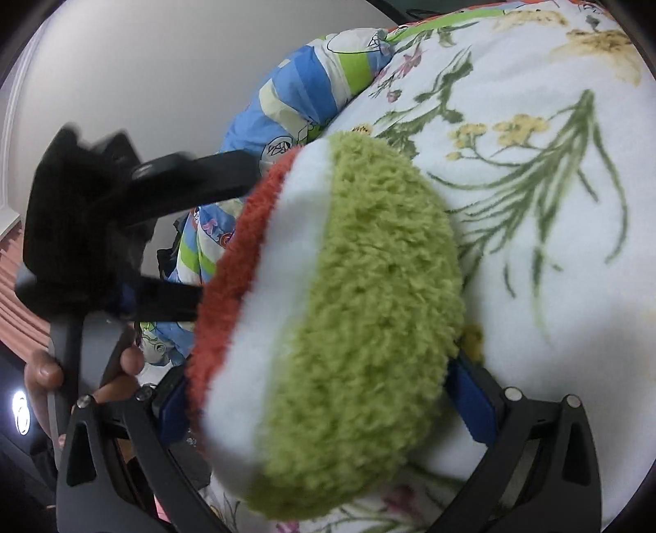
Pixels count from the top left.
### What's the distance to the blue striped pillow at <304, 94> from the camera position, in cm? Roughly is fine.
39 centimetres.

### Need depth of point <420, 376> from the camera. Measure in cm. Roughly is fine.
8 centimetres.

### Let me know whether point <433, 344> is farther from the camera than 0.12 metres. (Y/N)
N.

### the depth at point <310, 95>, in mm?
388 millimetres.

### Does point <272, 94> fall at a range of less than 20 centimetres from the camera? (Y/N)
N.

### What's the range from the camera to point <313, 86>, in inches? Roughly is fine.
15 inches.

